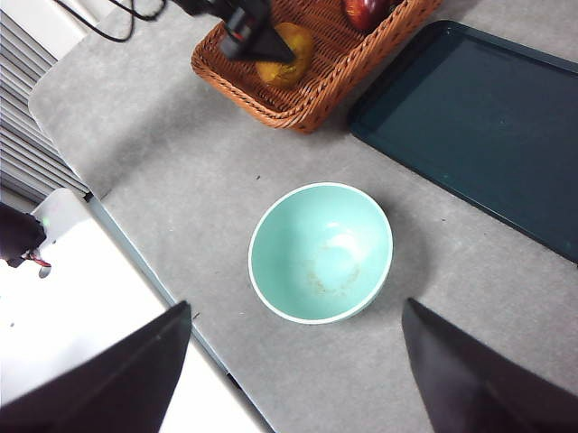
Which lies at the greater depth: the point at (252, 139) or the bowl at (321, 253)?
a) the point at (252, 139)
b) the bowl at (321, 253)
a)
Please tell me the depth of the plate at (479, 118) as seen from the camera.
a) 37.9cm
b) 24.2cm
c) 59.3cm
a)
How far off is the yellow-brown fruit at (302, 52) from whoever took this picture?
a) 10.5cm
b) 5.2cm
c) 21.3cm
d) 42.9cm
d)
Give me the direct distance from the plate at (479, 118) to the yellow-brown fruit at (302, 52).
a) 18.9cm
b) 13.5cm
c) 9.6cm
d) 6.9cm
a)
